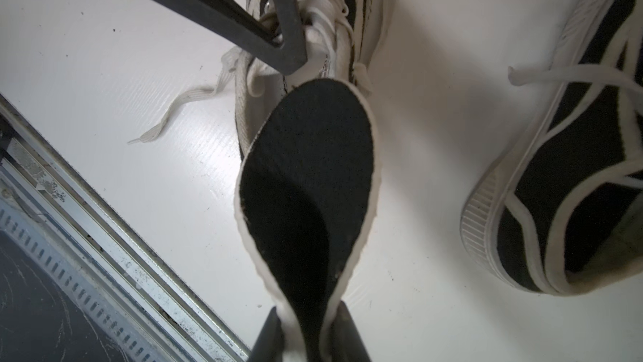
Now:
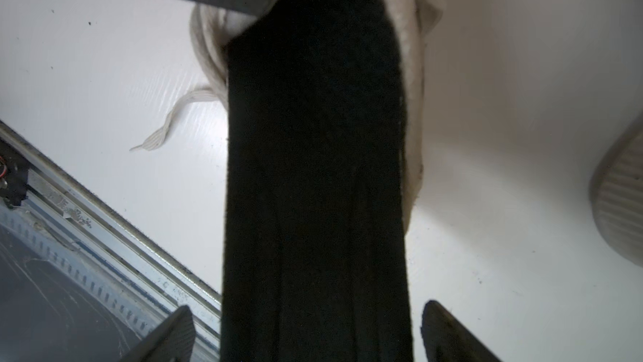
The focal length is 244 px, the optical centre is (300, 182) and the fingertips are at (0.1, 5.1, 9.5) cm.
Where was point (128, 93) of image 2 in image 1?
[134, 91]
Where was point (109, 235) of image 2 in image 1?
[81, 211]
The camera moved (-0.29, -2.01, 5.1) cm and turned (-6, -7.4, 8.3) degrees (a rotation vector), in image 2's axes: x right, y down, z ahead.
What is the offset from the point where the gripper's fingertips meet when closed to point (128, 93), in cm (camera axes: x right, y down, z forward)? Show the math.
In image 1: (134, 91)
Lens distortion: small
With the camera's turn undone = (134, 91) rotated by (6, 7.4, -8.3) degrees = (159, 91)
Shift in x = 159 - 128 = 31 px
Pixels from centre = 159 - 300 = -141 px
Depth = (focal length * move right - pixels from centre * move ahead) / shift = (244 * (-0.29) - (-141) * 5.1) / 31 = (-70.76 - (-719.1)) / 31 = 648.34 / 31 = 20.9 cm
Right of the camera: about -14.8 cm
Down from the camera: about -7.1 cm
Offset = (right, down, depth) - fingertips = (-14.8, -7.1, 20.9) - (0.1, 5.1, 9.5) = (-14.9, -12.2, 11.4) cm
Between the fingers? no
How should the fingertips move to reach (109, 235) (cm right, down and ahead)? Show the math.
In image 1: (81, 211)
Lens distortion: small
With the camera's turn undone = (81, 211) rotated by (6, 7.4, -8.3) degrees = (138, 210)
Shift in x = 138 - 109 = 29 px
Pixels from centre = 138 - 300 = -162 px
Depth = (focal length * move right - pixels from centre * move ahead) / shift = (244 * (-0.29) - (-162) * 5.1) / 29 = (-70.76 - (-826.2)) / 29 = 755.44 / 29 = 26.0 cm
Right of the camera: about -20.4 cm
Down from the camera: about 5.3 cm
Offset = (right, down, depth) - fingertips = (-20.4, 5.3, 26.0) - (0.1, 5.1, 9.5) = (-20.5, 0.2, 16.5) cm
Between the fingers? no
